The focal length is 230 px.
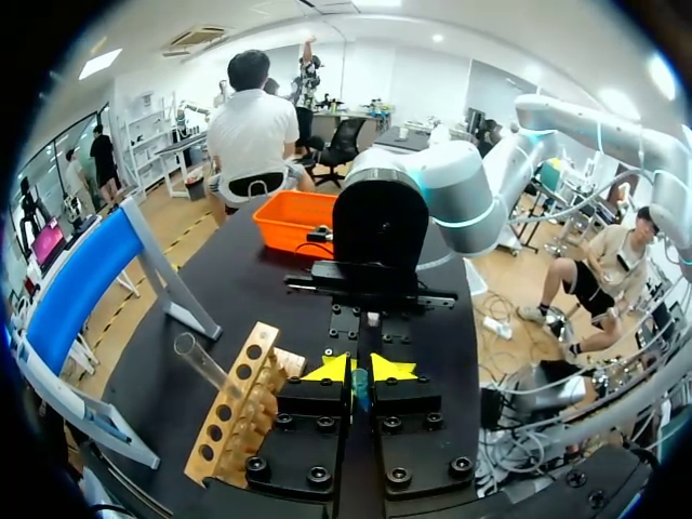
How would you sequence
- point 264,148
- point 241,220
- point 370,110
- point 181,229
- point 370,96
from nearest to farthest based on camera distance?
point 241,220
point 264,148
point 181,229
point 370,110
point 370,96

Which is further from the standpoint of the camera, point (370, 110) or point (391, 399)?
point (370, 110)

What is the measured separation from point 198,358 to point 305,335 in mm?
247

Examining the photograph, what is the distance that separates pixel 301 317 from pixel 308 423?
1.138 ft

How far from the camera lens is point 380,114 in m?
3.209

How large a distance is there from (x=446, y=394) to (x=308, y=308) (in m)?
0.288

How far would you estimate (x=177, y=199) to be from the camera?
232.8 cm

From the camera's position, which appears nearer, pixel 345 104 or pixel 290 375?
pixel 290 375

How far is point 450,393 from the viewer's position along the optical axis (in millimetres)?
316

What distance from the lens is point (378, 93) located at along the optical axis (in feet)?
12.322

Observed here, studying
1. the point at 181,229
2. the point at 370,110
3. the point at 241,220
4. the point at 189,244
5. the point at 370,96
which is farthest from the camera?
the point at 370,96

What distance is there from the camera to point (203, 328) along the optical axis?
32.4 cm

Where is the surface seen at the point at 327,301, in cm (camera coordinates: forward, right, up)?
(43.8, -5.8, -5.9)

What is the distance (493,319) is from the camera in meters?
1.338

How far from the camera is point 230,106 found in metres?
0.788

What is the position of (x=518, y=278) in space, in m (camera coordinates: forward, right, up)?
(1.698, 1.444, -0.069)

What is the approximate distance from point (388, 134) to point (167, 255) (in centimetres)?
231.6

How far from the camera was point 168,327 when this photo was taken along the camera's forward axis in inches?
13.42

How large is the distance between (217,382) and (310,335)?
0.712 ft

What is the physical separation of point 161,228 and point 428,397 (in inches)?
113.16

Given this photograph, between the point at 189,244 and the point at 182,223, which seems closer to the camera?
the point at 189,244

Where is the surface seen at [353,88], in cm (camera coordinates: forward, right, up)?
(374.7, -9.2, 388.1)

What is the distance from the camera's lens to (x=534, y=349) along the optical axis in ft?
3.870
